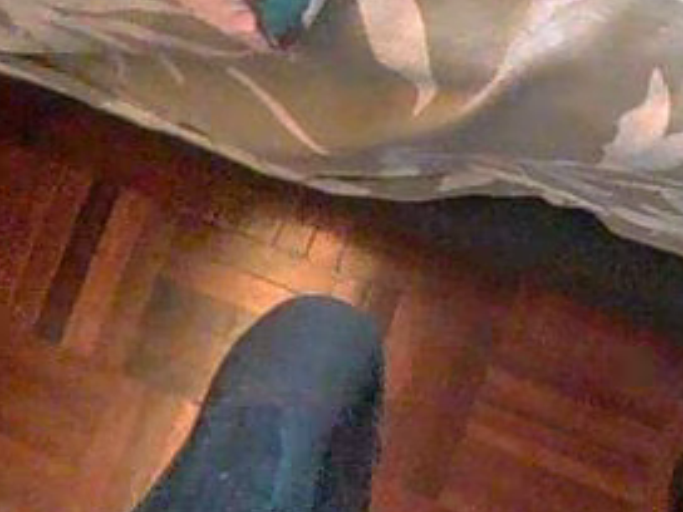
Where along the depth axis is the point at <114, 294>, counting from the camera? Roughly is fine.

roughly 772 millimeters

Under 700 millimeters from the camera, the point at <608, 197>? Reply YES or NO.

YES

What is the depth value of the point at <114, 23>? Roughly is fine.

roughly 371 millimeters

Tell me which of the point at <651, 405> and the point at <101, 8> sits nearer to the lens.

the point at <101, 8>

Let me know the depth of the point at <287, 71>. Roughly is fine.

roughly 351 millimeters

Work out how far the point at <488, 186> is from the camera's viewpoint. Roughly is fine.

roughly 386 millimeters

